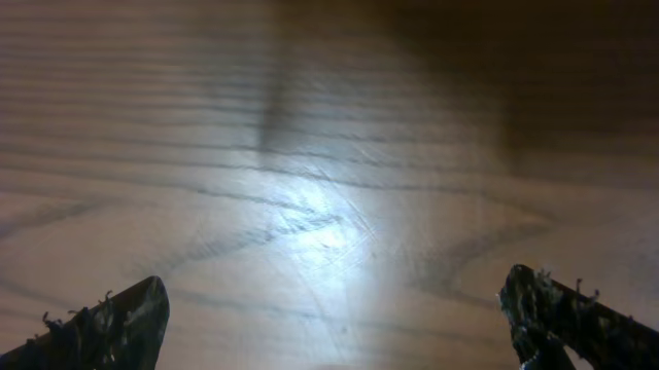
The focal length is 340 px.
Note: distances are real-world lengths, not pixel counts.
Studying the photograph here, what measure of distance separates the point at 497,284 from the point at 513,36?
103 millimetres

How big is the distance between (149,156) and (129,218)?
3.5 centimetres

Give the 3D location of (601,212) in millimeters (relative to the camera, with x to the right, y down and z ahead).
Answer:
(109, 11, 130)

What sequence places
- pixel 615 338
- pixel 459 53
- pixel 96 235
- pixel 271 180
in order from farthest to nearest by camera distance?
pixel 96 235 > pixel 271 180 > pixel 459 53 > pixel 615 338

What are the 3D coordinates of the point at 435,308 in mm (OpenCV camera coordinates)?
(52, 60, 159)

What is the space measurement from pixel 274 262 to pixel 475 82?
0.365 ft

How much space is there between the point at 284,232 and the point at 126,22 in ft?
0.324

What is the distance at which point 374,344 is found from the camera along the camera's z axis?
17.2 centimetres

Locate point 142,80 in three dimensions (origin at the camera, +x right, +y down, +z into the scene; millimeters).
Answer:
(-68, -38, 123)

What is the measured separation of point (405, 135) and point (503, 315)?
0.102 metres

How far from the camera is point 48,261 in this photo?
16.7 cm

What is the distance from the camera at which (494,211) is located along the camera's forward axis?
0.134m

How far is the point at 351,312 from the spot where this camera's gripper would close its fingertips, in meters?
0.076

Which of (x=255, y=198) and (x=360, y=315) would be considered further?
(x=360, y=315)

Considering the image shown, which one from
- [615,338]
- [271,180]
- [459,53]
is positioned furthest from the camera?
[271,180]

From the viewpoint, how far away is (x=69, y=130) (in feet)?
0.442

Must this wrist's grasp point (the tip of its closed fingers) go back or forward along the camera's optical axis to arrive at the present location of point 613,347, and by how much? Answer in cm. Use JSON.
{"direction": "back", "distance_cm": 3.5}

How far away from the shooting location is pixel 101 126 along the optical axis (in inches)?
5.23

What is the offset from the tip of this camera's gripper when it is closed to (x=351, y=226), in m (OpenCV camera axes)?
(0.011, -0.017, 0.048)

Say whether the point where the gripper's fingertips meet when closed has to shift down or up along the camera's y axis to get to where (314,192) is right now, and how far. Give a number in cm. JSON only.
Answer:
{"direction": "up", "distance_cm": 3.1}

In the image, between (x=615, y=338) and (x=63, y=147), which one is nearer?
(x=615, y=338)

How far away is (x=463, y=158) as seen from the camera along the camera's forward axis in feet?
0.413

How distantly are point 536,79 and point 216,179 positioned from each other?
0.407 feet

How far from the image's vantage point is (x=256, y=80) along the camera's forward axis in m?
0.120

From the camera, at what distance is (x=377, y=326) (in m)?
0.166

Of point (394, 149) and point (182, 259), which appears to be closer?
point (394, 149)

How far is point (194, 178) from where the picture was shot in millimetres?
139
